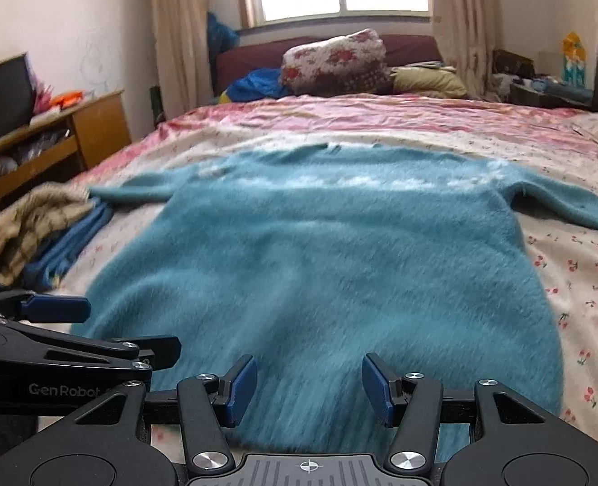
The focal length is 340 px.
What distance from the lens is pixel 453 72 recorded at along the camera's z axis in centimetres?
152.7

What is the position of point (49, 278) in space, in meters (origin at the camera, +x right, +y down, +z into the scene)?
(-0.315, 0.034, 0.340)

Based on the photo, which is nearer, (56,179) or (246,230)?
(246,230)

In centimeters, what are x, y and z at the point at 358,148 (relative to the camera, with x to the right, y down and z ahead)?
(10.1, -16.5, 56.4)

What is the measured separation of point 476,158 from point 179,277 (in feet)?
1.64

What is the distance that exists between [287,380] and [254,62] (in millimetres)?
2368

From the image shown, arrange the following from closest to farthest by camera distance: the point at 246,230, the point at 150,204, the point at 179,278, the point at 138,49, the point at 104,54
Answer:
the point at 179,278, the point at 246,230, the point at 150,204, the point at 104,54, the point at 138,49

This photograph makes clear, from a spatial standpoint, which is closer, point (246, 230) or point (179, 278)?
point (179, 278)

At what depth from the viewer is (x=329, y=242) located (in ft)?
1.03

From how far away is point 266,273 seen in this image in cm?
29.0

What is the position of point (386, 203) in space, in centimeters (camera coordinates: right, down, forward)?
(9.6, -4.5, 36.3)

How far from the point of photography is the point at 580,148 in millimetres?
640

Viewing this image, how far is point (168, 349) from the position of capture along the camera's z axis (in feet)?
0.48

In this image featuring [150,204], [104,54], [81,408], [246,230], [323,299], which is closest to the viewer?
[81,408]

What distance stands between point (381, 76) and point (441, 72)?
334mm

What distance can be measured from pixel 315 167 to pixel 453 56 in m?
1.92

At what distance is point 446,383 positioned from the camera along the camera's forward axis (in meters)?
0.17

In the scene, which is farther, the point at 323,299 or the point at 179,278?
the point at 179,278

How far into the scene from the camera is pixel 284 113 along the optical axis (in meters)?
0.95

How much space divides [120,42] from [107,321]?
2.47 meters

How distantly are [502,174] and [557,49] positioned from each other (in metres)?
2.05

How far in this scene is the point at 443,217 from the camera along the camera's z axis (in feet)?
1.07

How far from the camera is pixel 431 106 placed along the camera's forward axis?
94.6cm
